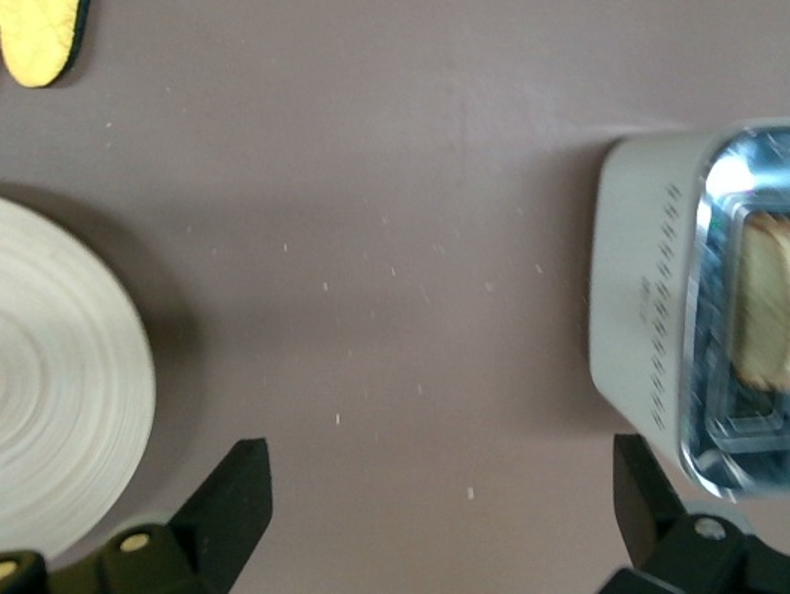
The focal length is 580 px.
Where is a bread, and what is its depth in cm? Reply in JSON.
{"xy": [780, 349], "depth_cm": 34.5}
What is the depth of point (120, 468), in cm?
44.2
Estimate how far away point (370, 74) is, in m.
0.475
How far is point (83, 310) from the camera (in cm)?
43.0
